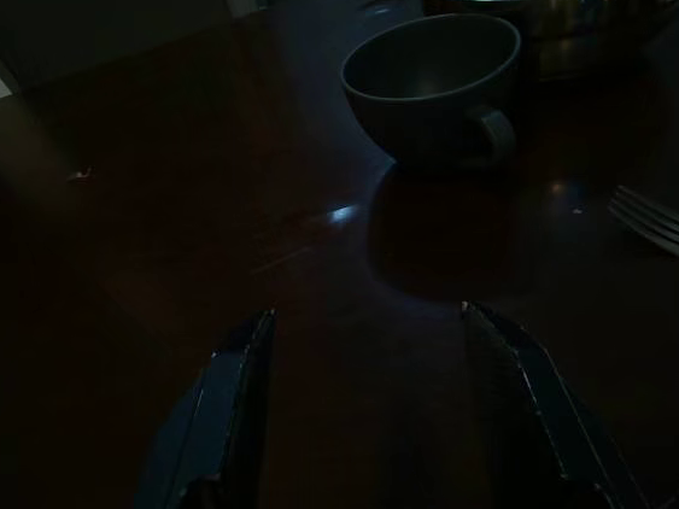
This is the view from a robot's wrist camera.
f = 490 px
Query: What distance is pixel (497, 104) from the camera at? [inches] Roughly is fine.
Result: 10 inches
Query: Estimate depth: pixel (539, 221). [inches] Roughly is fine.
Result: 9 inches
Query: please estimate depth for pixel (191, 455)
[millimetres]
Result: 67 millimetres
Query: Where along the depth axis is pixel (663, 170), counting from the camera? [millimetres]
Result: 238 millimetres
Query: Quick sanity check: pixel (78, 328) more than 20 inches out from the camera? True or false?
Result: false
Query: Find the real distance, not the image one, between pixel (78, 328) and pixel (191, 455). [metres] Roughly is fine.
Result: 0.24 metres
